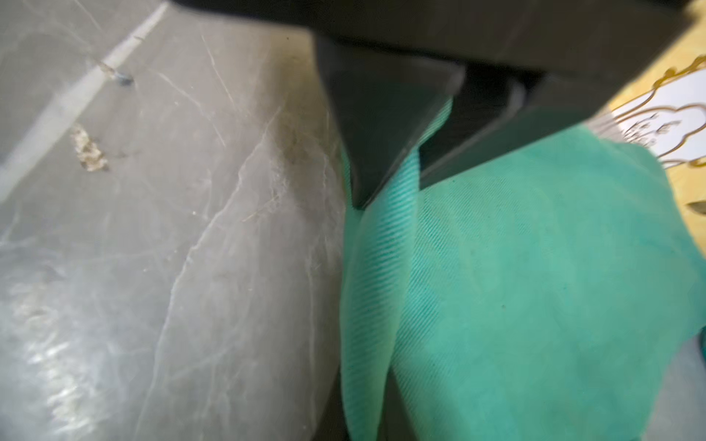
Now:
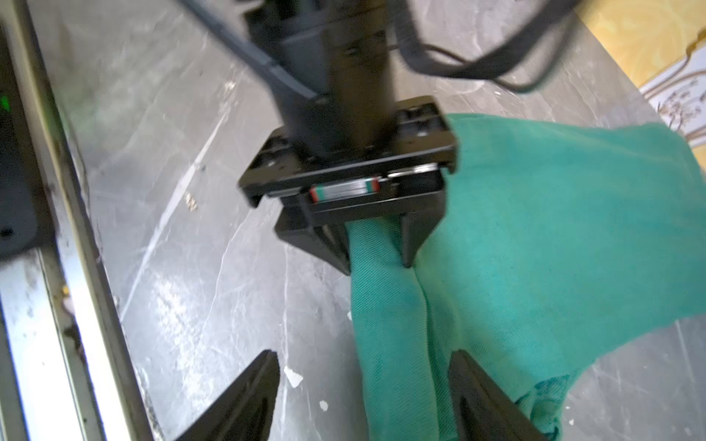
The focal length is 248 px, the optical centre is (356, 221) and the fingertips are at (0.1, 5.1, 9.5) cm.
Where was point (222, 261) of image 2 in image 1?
[171, 299]
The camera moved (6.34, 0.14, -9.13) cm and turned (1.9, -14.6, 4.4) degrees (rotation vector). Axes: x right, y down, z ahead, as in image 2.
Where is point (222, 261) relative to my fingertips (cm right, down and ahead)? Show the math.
In image 1: (171, 299)
Lens distortion: small
Corrected for the turn = (171, 299) rotated by (-1.9, 14.6, -4.4) degrees = (259, 307)
Parallax in y = 307 − 261 = 46 px
Pixels from centre = 307 − 221 = 86 px
Depth = (focal length × move down − pixels from centre × move ahead) / parallax = (248 × 0.14 − 86 × (-9.13)) / 46 = (34.72 − (-785.18)) / 46 = 819.9 / 46 = 17.8 cm
Right of the camera ≈ -9.7 cm
Down from the camera ≈ 2.7 cm
From the fingertips = (right, down, depth) − fingertips = (-9.7, 2.7, 17.8) − (0.1, 5.1, 9.5) = (-9.8, -2.4, 8.3) cm
Is that point where the fingertips would close? no
